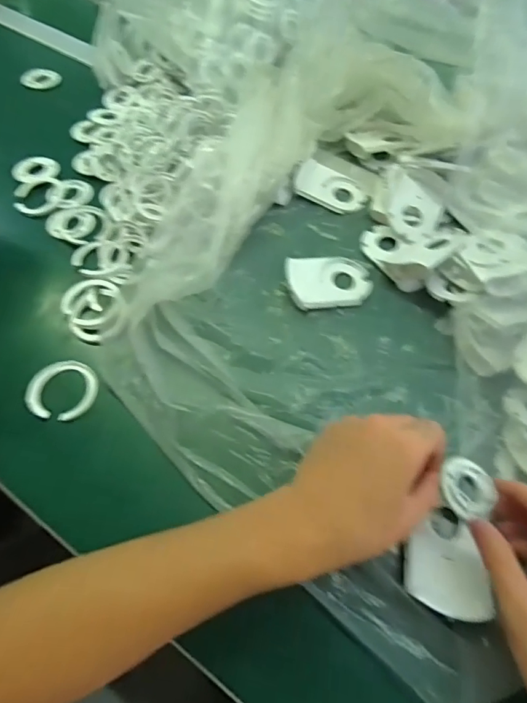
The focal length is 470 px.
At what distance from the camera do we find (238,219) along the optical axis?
445 mm

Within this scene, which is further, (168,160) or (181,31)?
(181,31)

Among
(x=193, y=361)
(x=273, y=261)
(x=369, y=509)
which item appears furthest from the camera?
(x=273, y=261)

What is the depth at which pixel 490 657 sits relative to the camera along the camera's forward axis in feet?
1.050

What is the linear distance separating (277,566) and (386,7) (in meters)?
0.594

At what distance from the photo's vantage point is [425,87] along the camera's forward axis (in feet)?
1.521

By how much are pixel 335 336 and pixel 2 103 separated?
72.8 centimetres

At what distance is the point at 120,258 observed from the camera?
469 millimetres

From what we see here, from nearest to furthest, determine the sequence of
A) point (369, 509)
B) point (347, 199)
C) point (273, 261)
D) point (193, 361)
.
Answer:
point (369, 509)
point (193, 361)
point (273, 261)
point (347, 199)

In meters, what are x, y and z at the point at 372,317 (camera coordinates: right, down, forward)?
(0.106, -0.035, 0.449)

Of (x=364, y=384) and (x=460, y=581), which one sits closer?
(x=460, y=581)

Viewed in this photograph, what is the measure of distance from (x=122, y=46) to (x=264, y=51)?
20.6 cm

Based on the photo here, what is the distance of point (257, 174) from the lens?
1.468ft

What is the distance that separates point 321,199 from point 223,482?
328 mm

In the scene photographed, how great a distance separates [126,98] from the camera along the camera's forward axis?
23.71 inches

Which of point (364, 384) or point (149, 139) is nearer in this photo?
point (364, 384)

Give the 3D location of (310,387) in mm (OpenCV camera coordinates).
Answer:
(41, 28, 405)

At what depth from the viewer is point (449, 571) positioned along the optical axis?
1.087 ft

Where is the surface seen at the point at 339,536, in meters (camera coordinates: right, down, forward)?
(0.047, 0.110, 0.302)

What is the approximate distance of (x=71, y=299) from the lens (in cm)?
44.5

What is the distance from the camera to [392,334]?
44.0 centimetres

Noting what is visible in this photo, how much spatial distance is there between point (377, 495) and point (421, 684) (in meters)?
0.114

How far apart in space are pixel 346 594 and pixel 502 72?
1.538 ft
